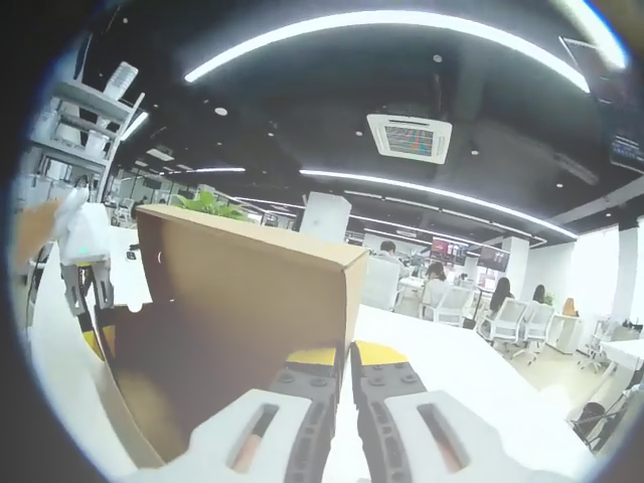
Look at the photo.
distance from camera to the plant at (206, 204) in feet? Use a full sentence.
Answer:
The estimated depth of the plant at (206, 204) from the camera is 2.1 feet.
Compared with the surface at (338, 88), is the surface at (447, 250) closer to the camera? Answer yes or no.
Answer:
no
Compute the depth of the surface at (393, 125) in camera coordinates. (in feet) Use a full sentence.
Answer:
The camera's distance to the surface at (393, 125) comes out to 6.8 feet.
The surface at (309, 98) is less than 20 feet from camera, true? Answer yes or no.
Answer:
yes
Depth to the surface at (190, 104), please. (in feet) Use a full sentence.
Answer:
The surface at (190, 104) is at a depth of 7.2 feet.
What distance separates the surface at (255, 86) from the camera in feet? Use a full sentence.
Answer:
The depth of the surface at (255, 86) is 6.4 feet.
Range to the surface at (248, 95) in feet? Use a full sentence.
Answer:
The z-distance from the camera to the surface at (248, 95) is 7.0 feet.
